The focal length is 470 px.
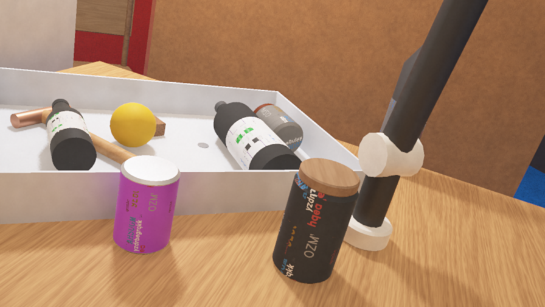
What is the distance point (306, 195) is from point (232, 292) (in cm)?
15.1

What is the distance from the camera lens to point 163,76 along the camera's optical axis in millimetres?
1577

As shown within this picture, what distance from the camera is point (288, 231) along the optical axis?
0.62m

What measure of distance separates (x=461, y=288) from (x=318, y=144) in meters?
0.40

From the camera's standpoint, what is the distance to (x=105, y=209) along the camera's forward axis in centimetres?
65.6

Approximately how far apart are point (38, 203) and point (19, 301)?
14.8 cm

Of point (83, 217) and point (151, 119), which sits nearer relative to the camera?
point (83, 217)

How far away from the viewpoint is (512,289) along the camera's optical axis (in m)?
0.74

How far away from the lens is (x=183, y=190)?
69.6cm

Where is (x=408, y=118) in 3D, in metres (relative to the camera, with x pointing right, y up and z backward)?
(0.190, 0.049, -0.662)

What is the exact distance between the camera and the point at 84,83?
0.95 meters

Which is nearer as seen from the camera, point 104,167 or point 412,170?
point 412,170

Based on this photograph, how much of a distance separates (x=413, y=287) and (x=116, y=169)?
503 mm

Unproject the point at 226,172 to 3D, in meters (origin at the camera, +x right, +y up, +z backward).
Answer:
(-0.069, -0.029, -0.713)

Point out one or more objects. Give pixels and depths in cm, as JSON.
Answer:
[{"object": "can", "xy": [145, 204], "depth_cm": 57.7}, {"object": "jar", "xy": [315, 220], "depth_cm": 59.0}, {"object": "bottle", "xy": [251, 139], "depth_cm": 83.6}]

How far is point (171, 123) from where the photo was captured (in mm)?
1012

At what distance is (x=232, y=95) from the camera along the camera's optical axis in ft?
3.63
